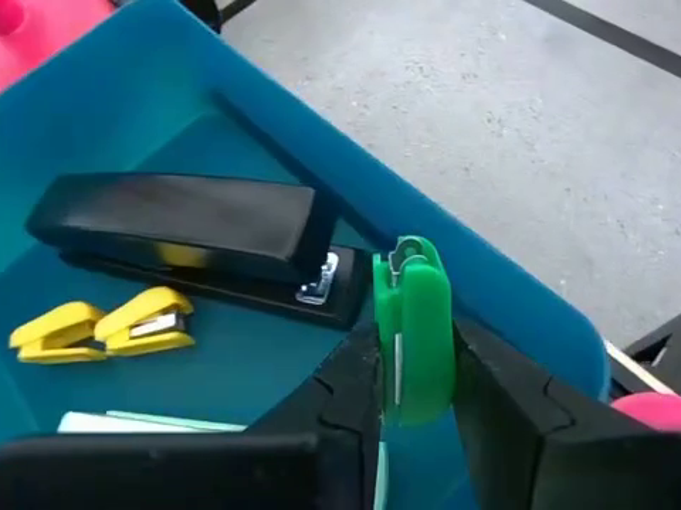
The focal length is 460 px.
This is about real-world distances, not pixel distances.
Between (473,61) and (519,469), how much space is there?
55.47 inches

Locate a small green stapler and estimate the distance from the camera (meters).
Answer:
(413,319), 0.086 meters

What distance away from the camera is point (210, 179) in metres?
0.171

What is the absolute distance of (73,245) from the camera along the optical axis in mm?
208

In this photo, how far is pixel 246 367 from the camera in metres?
0.203

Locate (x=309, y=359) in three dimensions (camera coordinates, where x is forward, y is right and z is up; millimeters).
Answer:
(199, -13, -45)

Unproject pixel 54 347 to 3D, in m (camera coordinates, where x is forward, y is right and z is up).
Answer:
(0.209, -0.126, -0.041)

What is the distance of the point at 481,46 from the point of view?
1314 millimetres

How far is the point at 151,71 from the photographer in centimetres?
23.5

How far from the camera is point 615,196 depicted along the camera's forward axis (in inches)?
41.38

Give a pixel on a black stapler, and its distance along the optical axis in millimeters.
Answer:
[185, 234], 165 millimeters

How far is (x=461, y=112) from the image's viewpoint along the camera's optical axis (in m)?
1.231

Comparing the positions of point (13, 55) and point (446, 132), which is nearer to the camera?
point (13, 55)

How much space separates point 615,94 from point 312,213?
1.315 m

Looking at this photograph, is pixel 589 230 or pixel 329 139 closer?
pixel 329 139

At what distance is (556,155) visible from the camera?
1.124 meters

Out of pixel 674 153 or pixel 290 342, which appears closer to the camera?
pixel 290 342

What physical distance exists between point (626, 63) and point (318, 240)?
1405mm

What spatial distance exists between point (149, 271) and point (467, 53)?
1.324 meters
